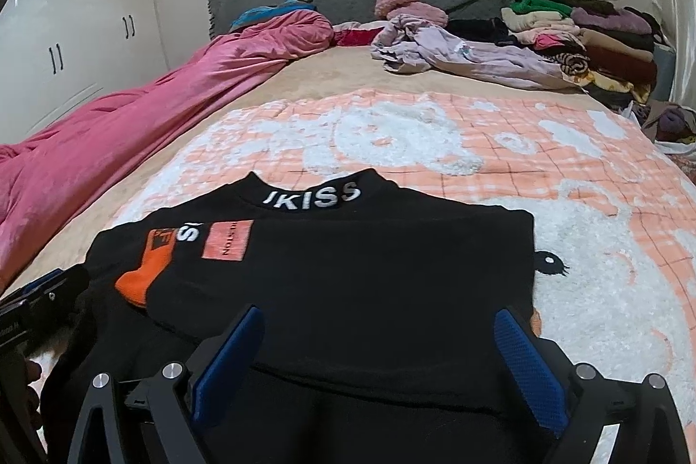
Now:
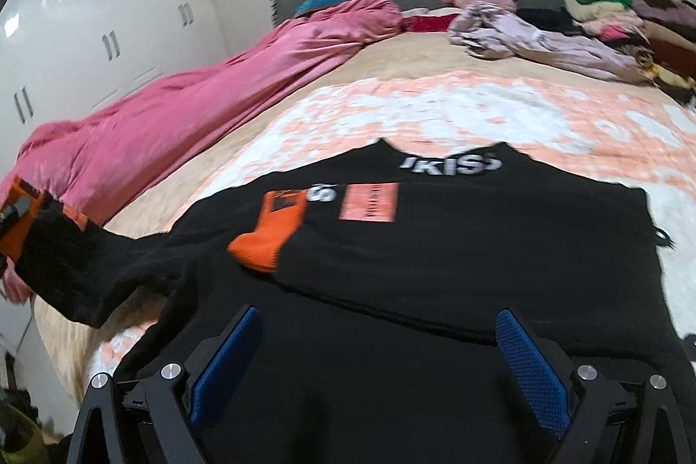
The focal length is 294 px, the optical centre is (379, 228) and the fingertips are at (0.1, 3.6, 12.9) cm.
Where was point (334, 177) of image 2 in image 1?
[204, 214]
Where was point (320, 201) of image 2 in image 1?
[186, 241]
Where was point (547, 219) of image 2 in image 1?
[391, 254]
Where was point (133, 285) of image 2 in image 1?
[51, 317]
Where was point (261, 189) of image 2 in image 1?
[149, 225]
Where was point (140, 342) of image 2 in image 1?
[54, 369]
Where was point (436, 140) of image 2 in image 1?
[310, 169]
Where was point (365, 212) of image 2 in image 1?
[220, 250]
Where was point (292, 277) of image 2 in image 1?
[156, 313]
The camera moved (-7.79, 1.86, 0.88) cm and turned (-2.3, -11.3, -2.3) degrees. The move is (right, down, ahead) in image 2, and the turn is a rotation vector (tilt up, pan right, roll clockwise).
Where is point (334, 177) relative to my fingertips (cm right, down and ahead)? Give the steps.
Same point in image 1: (204, 214)
Lens distortion: too large to triangulate
Depth by eye ≈ 27.9 cm
Right of the camera = (x − centre x) × depth / focal length = (334 − 379) × 27.9 / 294 = -4.3 cm
Down from the camera = (y − centre y) × depth / focal length = (177 − 228) × 27.9 / 294 = -4.8 cm
Offset = (right, down, depth) − fingertips = (-4.3, -4.8, 27.9) − (0.1, 3.6, 12.9) = (-4.4, -8.4, 15.0) cm
Would the fingertips close on that exact spot? no
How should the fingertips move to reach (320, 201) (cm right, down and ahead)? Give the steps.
Same point in image 1: (186, 241)
Lens distortion: too large to triangulate
Depth by eye ≈ 24.6 cm
Right of the camera = (x − centre x) × depth / focal length = (320 − 379) × 24.6 / 294 = -4.9 cm
Down from the camera = (y − centre y) × depth / focal length = (201 − 228) × 24.6 / 294 = -2.3 cm
Offset = (right, down, depth) − fingertips = (-4.9, -2.3, 24.6) − (0.1, 3.6, 12.9) = (-5.0, -5.9, 11.7) cm
Would the fingertips close on that exact spot? no
